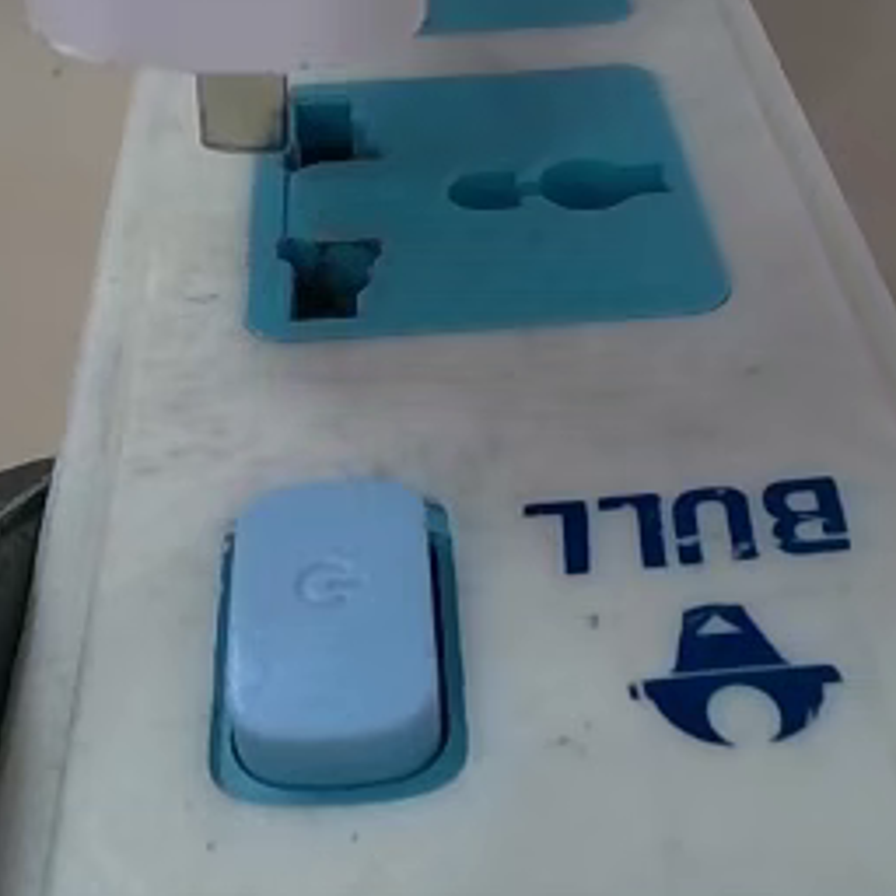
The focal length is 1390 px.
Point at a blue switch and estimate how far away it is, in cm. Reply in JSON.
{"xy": [327, 607], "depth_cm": 7.0}
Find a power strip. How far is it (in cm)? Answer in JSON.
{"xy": [778, 789], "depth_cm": 6.4}
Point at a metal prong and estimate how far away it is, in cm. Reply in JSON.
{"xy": [243, 106], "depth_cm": 10.4}
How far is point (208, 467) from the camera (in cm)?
8.1
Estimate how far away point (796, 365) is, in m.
0.083
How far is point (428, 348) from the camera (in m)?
0.087
